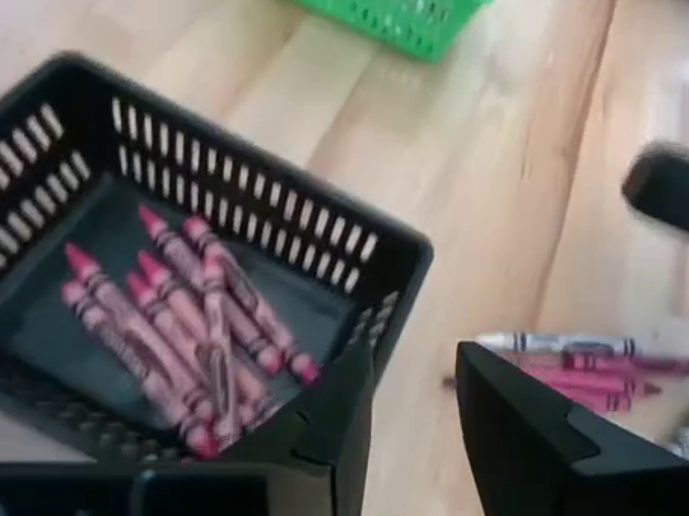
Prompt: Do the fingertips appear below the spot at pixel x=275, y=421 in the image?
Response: No.

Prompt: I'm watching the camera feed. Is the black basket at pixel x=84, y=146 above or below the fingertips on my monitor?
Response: In the photo, the black basket at pixel x=84, y=146 is above the fingertips.

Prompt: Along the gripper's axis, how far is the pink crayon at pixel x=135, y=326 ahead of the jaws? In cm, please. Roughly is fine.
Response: Roughly 7 cm.

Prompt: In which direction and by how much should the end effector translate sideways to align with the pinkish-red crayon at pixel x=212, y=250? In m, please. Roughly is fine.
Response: Something like 0.08 m left.

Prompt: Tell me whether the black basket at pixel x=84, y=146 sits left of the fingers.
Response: Yes

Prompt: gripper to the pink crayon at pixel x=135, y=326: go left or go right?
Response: Going by the photo, left.

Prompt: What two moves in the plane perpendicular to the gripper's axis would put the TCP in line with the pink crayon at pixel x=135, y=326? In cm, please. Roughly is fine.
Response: Move 10 cm left and 3 cm down.

